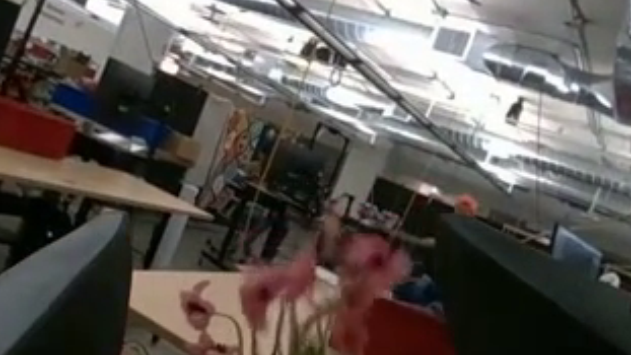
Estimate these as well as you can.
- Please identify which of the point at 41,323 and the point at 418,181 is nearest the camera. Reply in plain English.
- It's the point at 41,323.
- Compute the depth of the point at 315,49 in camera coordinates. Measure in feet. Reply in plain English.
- Depth: 17.2 feet.
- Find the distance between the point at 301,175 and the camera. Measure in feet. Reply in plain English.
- Looks like 17.0 feet.
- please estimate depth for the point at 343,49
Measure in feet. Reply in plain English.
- Approximately 17.0 feet.
